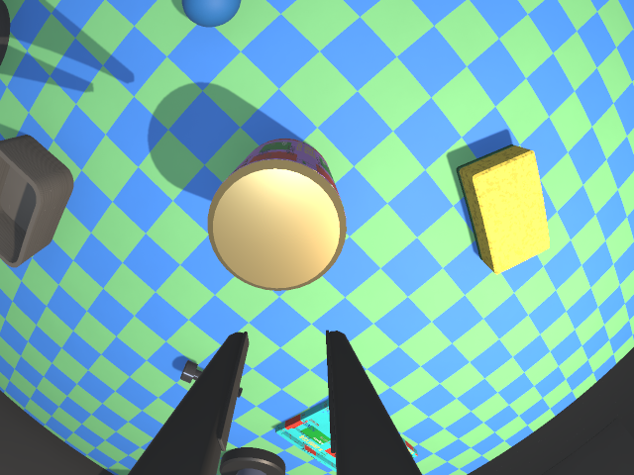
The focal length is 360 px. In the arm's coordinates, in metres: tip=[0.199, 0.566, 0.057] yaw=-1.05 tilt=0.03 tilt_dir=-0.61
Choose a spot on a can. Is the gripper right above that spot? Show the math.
Can: at (278, 218)
Spot straight below the gripper: (293, 230)
Offset right in the image ≈ -0.007 m
Offset up in the image ≈ 0.008 m
Image right, in the arm's axes = (cos(yaw), sin(yaw)) = (cos(-1.05), sin(-1.05)) = (0.498, -0.867)
Image up, in the arm's axes = (-sin(yaw), cos(yaw)) = (0.867, 0.498)
Move = offset right × image right + offset up × image up = -0.007 × (0.498, -0.867) + 0.008 × (0.867, 0.498) = (0.003, 0.010) m
New position = tip + move = (0.199, 0.566) + (0.003, 0.010) = (0.202, 0.576) m
Length of the move = √(0.003² + 0.010²) = 0.010 m
Lined up (within 0.02 m)? 0.010 < 0.02, so yes
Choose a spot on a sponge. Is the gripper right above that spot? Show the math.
Sponge: at (505, 206)
Spot straight below the gripper: (293, 230)
Offset right in the image ≈ 0.166 m
Offset up in the image ≈ -0.014 m, ignoring height (the point only appears above the landing spot because of the viewpoint)
Image right, in the arm's axes = (cos(yaw), sin(yaw)) = (cos(-1.05), sin(-1.05)) = (0.498, -0.867)
Image up, in the arm's axes = (-sin(yaw), cos(yaw)) = (0.867, 0.498)
Move = offset right × image right + offset up × image up = 0.166 × (0.498, -0.867) + (-0.014) × (0.867, 0.498) = (0.071, -0.151) m
New position = tip + move = (0.199, 0.566) + (0.071, -0.151) = (0.270, 0.415) m
Length of the move = √(0.071² + (-0.151)²) = 0.167 m
Lined up (within 0.02 m)? 0.167 ≥ 0.02, so no
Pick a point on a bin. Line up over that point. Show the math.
Bin: at (15, 200)
Spot straight below the gripper: (293, 230)
Offset right in the image ≈ -0.288 m
Offset up in the image ≈ 0.008 m
Image right, in the arm's axes = (cos(yaw), sin(yaw)) = (cos(-1.05), sin(-1.05)) = (0.498, -0.867)
Image up, in the arm's axes = (-sin(yaw), cos(yaw)) = (0.867, 0.498)
Move = offset right × image right + offset up × image up = -0.288 × (0.498, -0.867) + 0.008 × (0.867, 0.498) = (-0.136, 0.254) m
New position = tip + move = (0.199, 0.566) + (-0.136, 0.254) = (0.063, 0.820) m
Length of the move = √((-0.136)² + 0.254²) = 0.288 m
Already lined up (within 0.02 m)? 0.288 ≥ 0.02, so no
